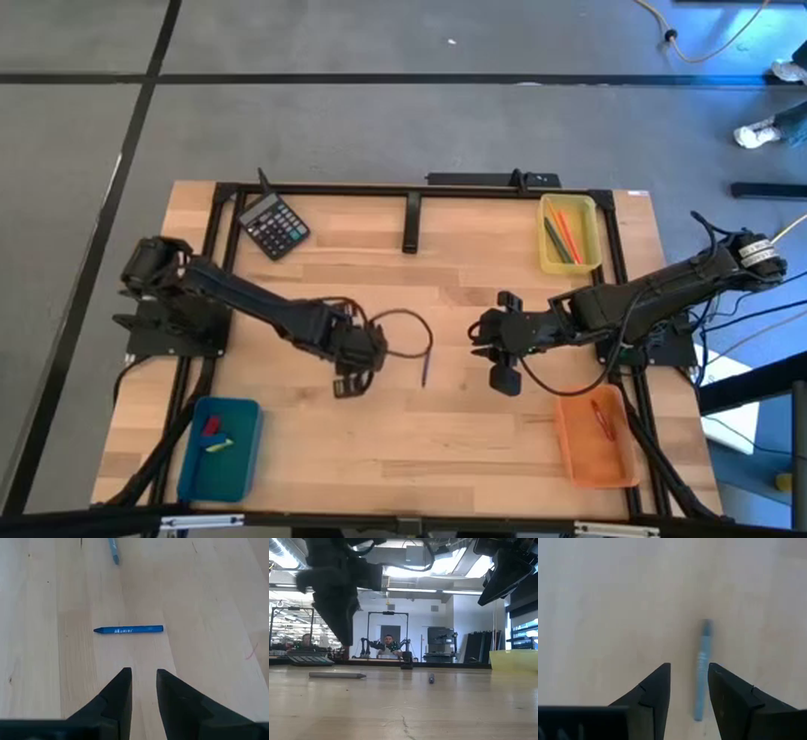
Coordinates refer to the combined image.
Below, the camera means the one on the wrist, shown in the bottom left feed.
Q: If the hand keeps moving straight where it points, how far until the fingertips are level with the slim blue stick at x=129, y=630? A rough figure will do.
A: 0.15 meters.
